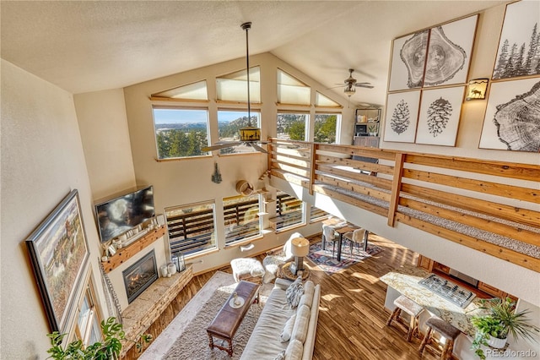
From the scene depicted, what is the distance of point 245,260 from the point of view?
564 centimetres

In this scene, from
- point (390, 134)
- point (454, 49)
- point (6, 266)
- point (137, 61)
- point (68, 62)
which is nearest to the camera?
point (6, 266)

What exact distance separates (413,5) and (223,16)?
2.77 metres

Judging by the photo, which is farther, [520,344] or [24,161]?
[520,344]

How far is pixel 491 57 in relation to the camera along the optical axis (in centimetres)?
299

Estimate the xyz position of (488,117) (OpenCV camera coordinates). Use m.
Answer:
(2.95, -0.85, 3.06)

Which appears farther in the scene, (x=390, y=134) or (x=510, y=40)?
(x=390, y=134)

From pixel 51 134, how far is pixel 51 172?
0.42 meters

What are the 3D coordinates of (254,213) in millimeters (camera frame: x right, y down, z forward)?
(-455, 970, 6582)

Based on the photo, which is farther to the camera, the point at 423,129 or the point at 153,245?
the point at 153,245

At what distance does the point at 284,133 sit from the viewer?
21.9 ft

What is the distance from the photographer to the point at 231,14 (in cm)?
240

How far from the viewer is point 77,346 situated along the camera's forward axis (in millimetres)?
1151

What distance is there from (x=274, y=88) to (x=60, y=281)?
570 centimetres

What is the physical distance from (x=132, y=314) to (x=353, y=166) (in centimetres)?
478

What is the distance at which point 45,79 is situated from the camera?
224 centimetres

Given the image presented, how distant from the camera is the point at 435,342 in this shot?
395 centimetres

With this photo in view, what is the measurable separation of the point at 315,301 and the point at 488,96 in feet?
13.1

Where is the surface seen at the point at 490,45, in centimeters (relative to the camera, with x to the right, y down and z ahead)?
(291, -177, 298)

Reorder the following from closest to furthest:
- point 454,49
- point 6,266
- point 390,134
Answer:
point 6,266 < point 454,49 < point 390,134

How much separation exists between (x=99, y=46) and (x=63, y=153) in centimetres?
143

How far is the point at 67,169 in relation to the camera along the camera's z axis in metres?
2.54

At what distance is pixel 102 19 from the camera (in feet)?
4.50
